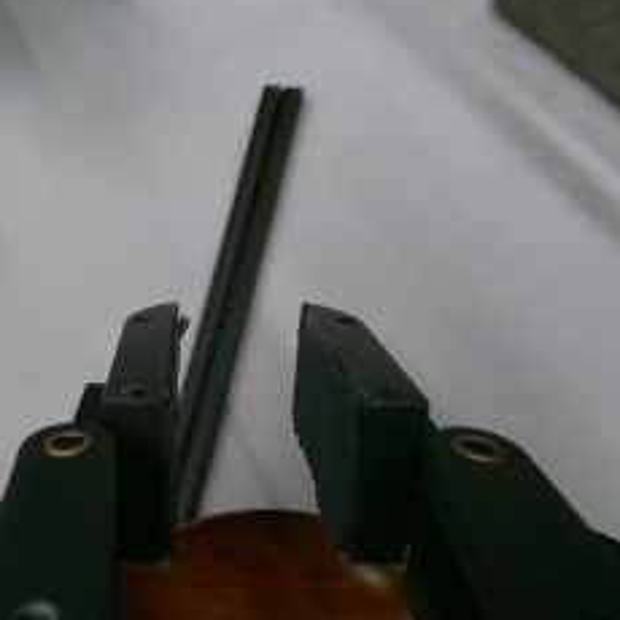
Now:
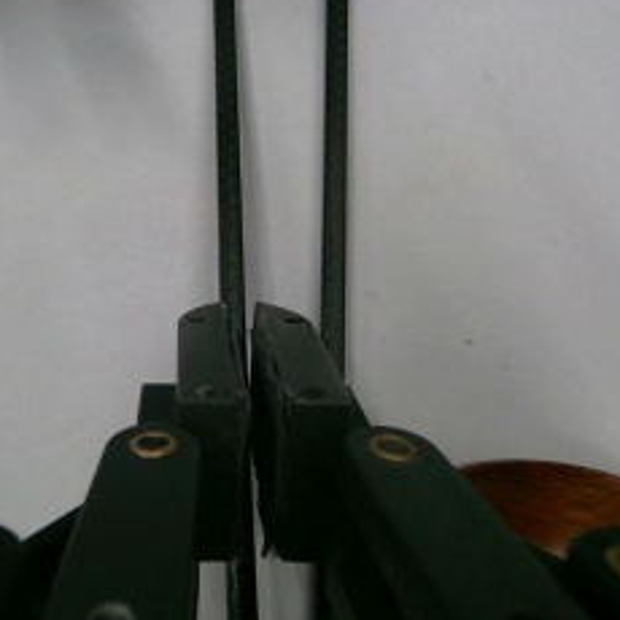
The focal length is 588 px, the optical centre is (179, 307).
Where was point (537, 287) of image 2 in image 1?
[280, 352]
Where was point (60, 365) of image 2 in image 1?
out of view
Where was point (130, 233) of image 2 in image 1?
out of view
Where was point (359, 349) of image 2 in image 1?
hidden
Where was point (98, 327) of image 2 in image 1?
out of view
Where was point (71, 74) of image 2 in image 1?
out of view
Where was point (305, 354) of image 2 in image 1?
on the gripper
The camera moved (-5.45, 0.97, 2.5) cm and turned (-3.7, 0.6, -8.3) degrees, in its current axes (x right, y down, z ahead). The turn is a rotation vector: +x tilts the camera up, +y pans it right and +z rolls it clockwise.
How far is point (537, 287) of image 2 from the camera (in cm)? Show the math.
Same point in image 1: (280, 352)
Lens distortion: small
With the camera's turn undone = (280, 352) rotated by (3.7, -0.6, 8.3) degrees = (269, 328)
Parallax in x = 269 - 537 = -268 px
Pixels from centre = 269 - 179 = 90 px
Depth = (focal length * move right - pixels from centre * move ahead) / parallax = (588 * (-5.45) - 90 * 2.5) / (-268) = (-3204.6 - 225) / (-268) = -3429.6 / (-268) = 12.8 cm
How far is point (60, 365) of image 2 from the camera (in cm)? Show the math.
Same point in image 1: out of view, so can't triangulate
Estimated depth: about 13.1 cm
